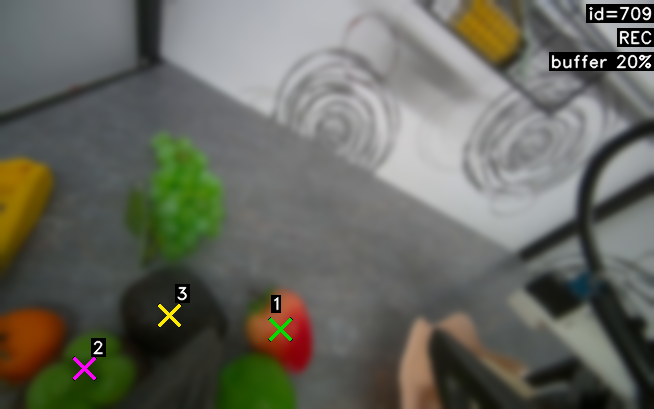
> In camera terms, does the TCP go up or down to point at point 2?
Down
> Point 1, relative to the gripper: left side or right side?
Left
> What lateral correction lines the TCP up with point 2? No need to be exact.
Left: 13 cm
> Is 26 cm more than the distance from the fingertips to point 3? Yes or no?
Yes
